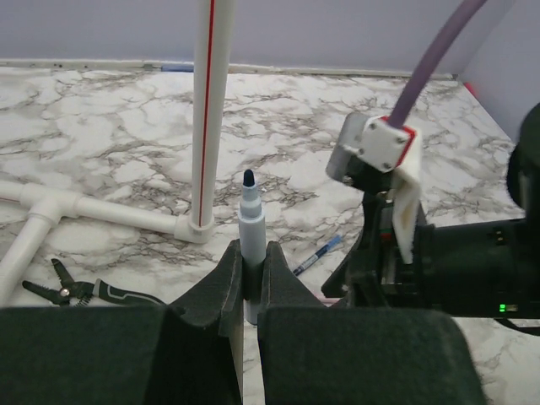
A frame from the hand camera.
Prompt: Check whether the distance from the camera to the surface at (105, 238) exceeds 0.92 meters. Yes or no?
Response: No.

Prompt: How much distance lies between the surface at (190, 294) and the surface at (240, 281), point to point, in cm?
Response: It comes to 1.7 centimeters.

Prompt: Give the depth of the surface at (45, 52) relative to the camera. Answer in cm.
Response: 60.6 centimeters, roughly.

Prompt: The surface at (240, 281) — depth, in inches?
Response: Approximately 3.9 inches.

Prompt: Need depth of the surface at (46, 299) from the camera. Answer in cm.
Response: The depth is 37.1 centimeters.

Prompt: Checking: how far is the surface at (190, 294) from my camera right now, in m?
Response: 0.087 meters, roughly.

